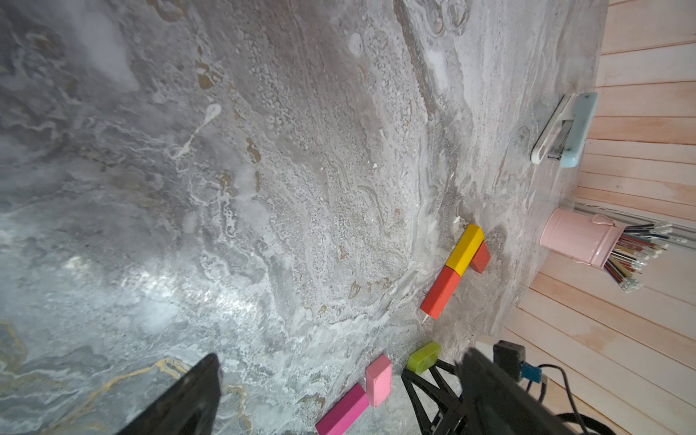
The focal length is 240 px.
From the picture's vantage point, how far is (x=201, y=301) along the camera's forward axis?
0.135 metres

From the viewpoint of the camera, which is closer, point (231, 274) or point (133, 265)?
point (133, 265)

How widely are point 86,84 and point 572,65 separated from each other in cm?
50.4

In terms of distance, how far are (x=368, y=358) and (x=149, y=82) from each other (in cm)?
27.9

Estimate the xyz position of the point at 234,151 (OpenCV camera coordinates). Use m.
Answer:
(-0.052, -0.033, 0.119)

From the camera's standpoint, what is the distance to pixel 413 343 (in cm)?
33.3

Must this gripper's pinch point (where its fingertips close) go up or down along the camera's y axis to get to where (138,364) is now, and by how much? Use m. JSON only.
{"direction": "down", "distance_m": 0.018}

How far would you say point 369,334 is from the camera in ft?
0.831

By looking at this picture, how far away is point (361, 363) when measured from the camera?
265mm

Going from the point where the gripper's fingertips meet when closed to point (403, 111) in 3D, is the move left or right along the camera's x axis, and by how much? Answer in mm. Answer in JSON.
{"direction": "right", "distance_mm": 45}

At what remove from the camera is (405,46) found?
0.519 feet

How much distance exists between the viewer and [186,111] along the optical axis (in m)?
0.103

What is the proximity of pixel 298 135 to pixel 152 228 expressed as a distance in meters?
0.082

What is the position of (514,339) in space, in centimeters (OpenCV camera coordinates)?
(50.6, 31.9, 71.0)

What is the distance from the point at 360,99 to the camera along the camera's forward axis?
151 mm

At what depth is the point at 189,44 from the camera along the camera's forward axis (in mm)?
97

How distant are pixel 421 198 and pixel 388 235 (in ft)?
0.155

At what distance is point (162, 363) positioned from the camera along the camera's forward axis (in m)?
0.133

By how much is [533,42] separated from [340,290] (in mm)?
307

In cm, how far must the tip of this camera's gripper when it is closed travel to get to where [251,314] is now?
8.5

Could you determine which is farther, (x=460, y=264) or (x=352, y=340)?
(x=460, y=264)

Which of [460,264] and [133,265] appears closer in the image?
[133,265]

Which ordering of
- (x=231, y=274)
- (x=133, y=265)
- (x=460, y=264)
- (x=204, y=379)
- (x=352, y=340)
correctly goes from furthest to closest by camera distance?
(x=460, y=264) > (x=352, y=340) > (x=231, y=274) > (x=133, y=265) > (x=204, y=379)

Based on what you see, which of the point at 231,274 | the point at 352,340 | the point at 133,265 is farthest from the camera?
the point at 352,340

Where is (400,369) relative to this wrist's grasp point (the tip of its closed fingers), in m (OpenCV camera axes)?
(0.081, 0.138, 0.241)

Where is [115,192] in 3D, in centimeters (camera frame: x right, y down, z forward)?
(-9.1, -1.1, 9.8)

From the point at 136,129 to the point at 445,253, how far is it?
0.299m
